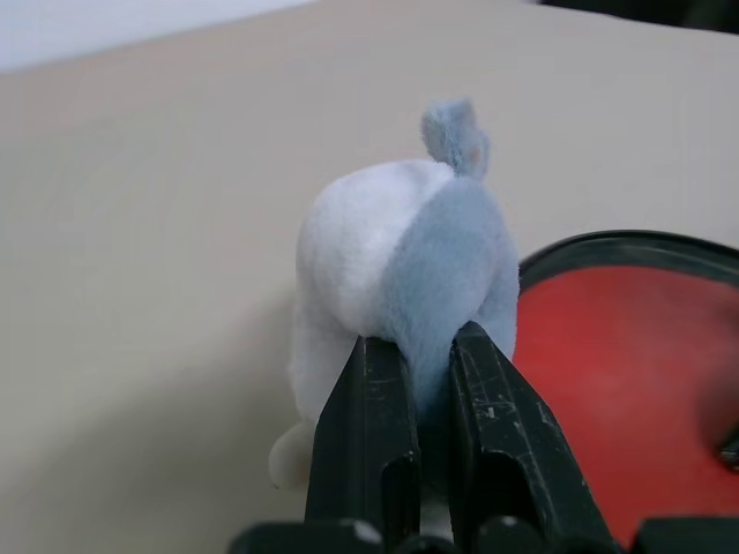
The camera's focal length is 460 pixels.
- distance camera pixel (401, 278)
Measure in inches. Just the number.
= 3.0
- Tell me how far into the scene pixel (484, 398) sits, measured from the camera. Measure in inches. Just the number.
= 2.6
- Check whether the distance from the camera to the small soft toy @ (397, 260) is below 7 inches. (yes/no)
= Yes.
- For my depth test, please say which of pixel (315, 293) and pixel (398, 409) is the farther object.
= pixel (315, 293)
